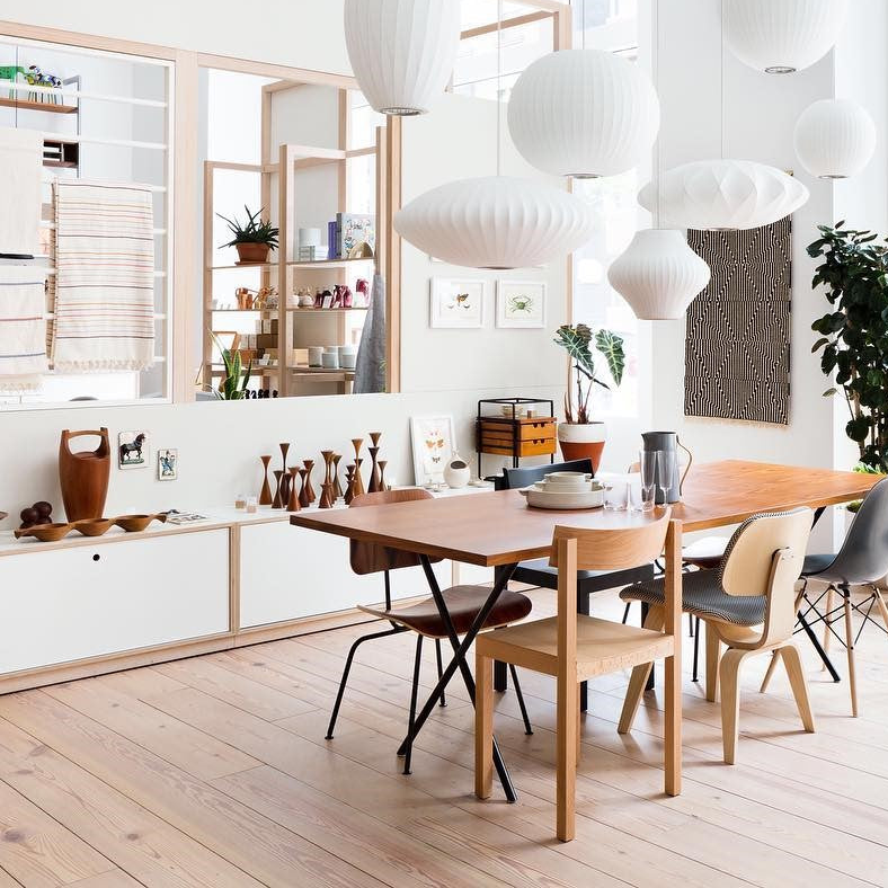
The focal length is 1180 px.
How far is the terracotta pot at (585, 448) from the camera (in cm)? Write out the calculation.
Endpoints: (594, 422), (595, 473)
Physical size ≈ 28.8 cm
Size in the image = sqrt((595 - 594)^2 + (473 - 422)^2) = 51 px
Depth = focal length * physical size / size in the image = 1180 * 28.8 / 51 = 666.4 cm
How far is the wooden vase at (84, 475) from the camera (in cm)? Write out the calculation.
Endpoints: (82, 429), (87, 521)
Physical size ≈ 37.6 cm
Size in the image = sqrt((87 - 82)^2 + (521 - 429)^2) = 92 px
Depth = focal length * physical size / size in the image = 1180 * 37.6 / 92 = 482.3 cm
